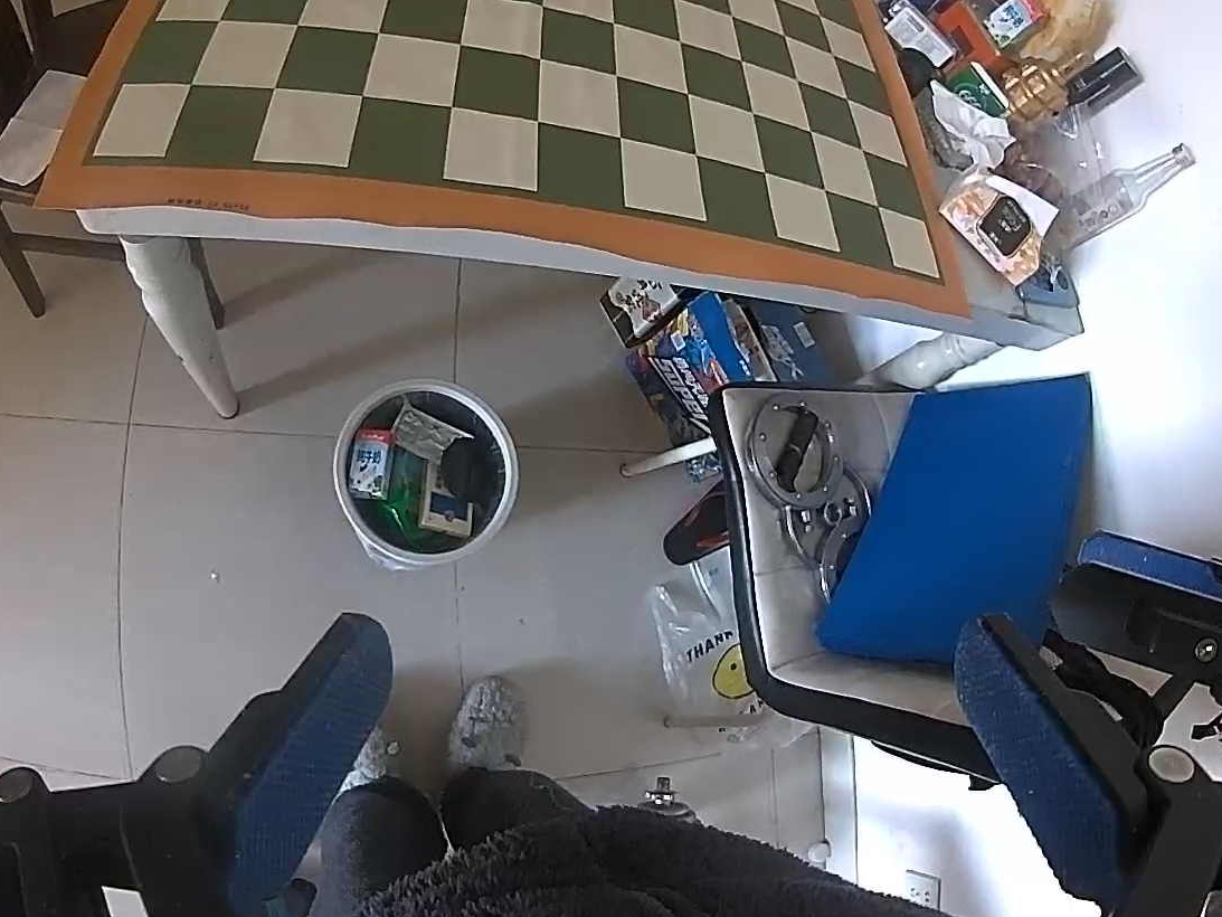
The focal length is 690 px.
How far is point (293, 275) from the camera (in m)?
1.114
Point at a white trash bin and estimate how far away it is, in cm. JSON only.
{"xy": [450, 403], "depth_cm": 94.5}
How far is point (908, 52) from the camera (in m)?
0.839
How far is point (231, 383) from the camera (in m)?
0.921
